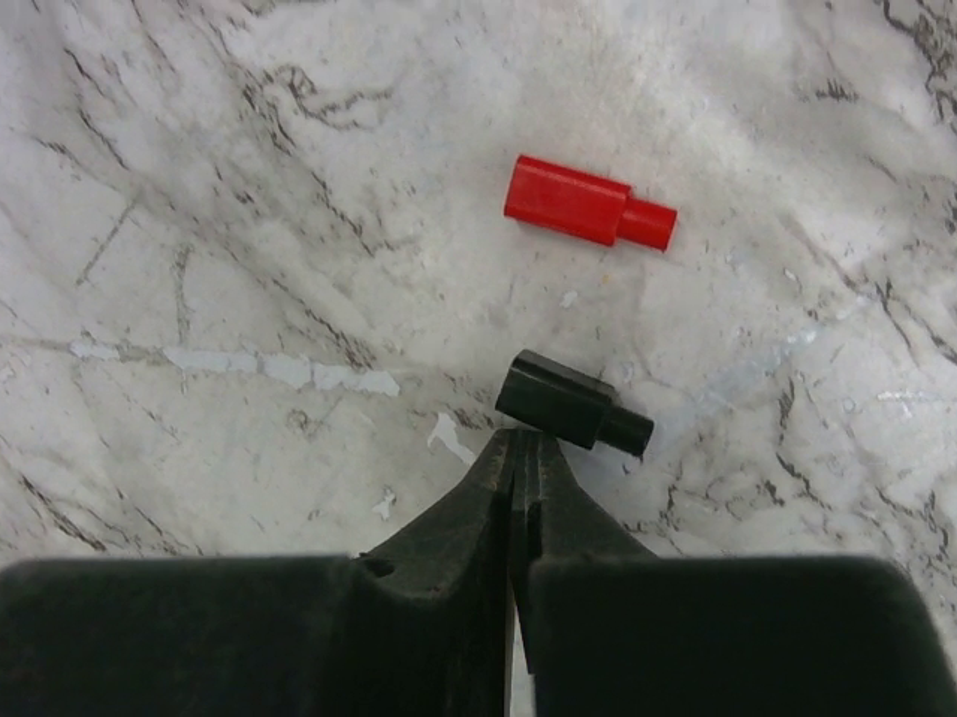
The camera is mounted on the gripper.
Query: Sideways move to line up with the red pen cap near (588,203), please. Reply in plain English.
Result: It's 0.5 inches to the right.
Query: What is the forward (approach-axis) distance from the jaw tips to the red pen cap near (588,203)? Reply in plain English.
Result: Close to 1.0 inches.
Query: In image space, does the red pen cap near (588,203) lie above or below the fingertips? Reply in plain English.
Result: The red pen cap near (588,203) appears above the fingertips in the image.
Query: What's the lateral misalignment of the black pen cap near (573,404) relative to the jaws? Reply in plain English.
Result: 0.4 inches to the right, roughly.
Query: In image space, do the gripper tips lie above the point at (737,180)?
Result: No.
